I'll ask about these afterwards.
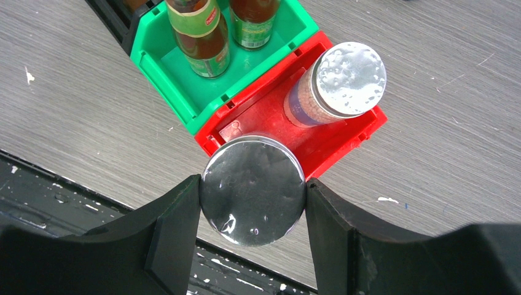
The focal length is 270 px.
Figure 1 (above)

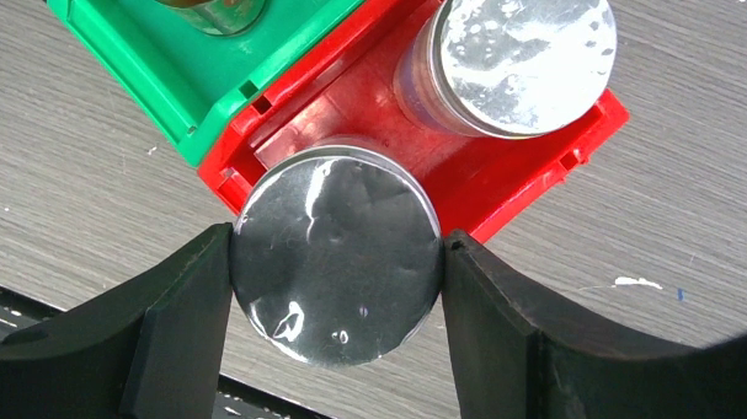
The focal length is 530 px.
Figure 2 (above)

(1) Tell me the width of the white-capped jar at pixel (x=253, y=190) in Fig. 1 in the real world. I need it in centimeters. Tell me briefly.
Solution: 5.6 cm, roughly.
